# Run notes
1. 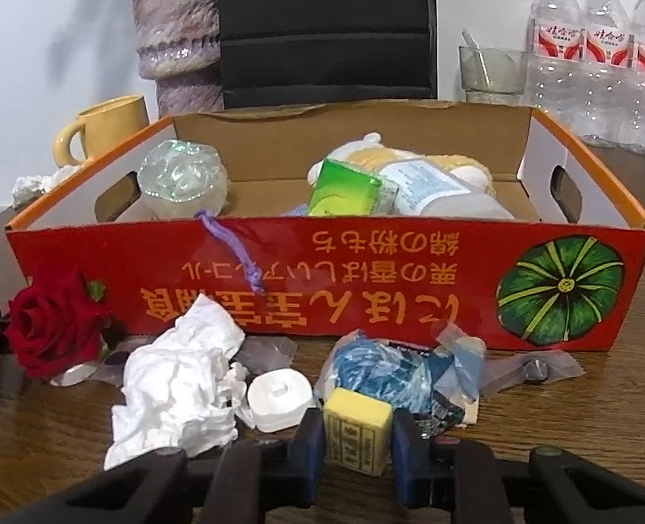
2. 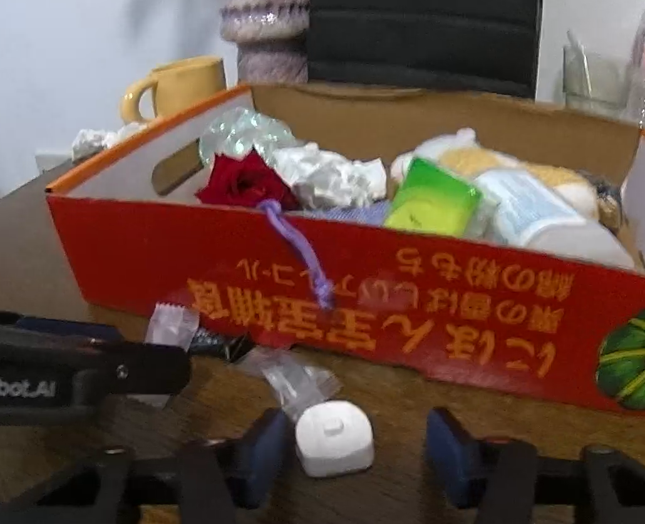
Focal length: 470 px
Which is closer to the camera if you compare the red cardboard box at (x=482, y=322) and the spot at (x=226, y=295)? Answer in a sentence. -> That's the red cardboard box at (x=482, y=322).
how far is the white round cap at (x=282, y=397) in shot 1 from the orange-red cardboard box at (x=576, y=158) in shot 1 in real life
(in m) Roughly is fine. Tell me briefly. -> ~0.23 meters
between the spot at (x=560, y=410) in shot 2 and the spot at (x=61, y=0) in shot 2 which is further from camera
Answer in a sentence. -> The spot at (x=61, y=0) in shot 2 lies farther out.
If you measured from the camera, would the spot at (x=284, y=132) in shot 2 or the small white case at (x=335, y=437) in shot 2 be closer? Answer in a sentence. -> The small white case at (x=335, y=437) in shot 2 is closest.
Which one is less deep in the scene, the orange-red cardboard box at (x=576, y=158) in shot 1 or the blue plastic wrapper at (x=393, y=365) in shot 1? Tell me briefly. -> The blue plastic wrapper.
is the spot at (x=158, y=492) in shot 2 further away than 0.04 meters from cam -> Yes
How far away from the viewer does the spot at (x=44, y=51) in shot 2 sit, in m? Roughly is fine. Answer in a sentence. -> It's 0.92 meters away.
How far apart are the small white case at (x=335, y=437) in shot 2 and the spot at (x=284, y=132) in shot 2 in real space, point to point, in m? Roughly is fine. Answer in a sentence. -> It comes to 0.22 meters.
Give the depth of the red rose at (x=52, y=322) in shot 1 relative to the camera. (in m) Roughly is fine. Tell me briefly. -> 0.20 meters or so.
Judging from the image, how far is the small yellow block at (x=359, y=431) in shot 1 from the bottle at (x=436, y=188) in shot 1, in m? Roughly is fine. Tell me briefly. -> About 0.12 meters, straight-line.
